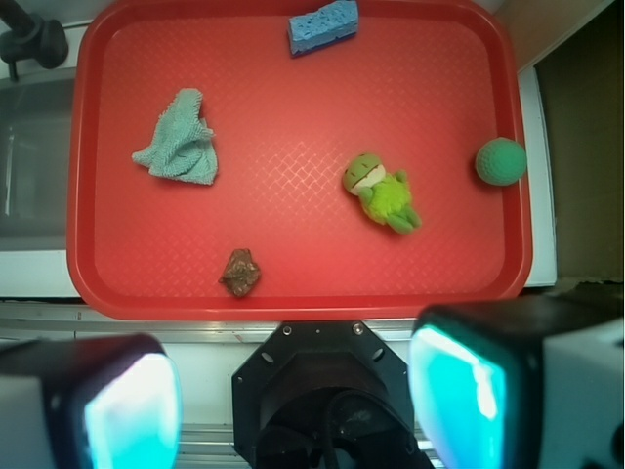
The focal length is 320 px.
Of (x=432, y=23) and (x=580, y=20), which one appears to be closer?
(x=580, y=20)

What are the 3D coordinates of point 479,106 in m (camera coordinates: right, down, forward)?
(0.173, -0.125, 0.294)

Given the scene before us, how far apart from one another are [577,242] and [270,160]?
283 millimetres

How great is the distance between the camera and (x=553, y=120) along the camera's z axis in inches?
11.18

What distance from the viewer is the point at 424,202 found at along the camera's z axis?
288 mm

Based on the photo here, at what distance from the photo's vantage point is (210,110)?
29.0cm

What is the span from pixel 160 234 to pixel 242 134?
116 mm

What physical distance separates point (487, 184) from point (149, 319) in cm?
32.5

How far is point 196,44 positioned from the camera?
0.293 meters

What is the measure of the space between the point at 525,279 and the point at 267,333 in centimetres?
23.3

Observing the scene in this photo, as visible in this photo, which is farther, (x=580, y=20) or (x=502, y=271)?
(x=502, y=271)

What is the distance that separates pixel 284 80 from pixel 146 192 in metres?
0.162

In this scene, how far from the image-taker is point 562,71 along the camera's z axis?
26.4 cm

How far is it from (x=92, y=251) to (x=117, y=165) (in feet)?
0.265

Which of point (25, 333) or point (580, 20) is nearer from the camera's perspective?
point (580, 20)

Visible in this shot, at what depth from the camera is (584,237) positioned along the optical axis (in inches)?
10.20

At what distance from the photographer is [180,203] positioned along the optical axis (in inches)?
11.22

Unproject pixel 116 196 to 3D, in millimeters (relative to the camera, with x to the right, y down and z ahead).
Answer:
(-162, -38, 284)

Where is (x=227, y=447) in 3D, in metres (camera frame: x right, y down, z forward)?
(-0.061, 0.183, 0.273)

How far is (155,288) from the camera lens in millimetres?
281

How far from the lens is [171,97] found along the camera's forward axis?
29.0 centimetres
